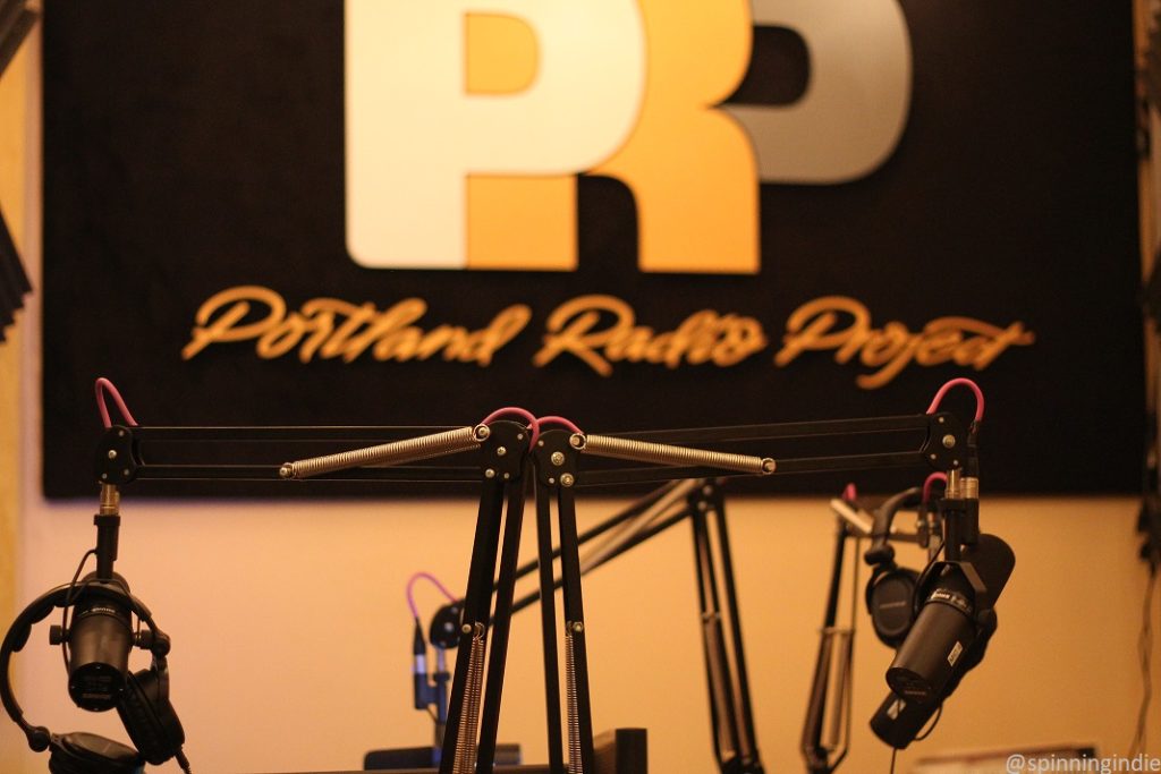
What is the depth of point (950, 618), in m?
2.457
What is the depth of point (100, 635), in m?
2.451
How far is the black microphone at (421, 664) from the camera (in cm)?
308.4
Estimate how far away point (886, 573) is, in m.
2.866
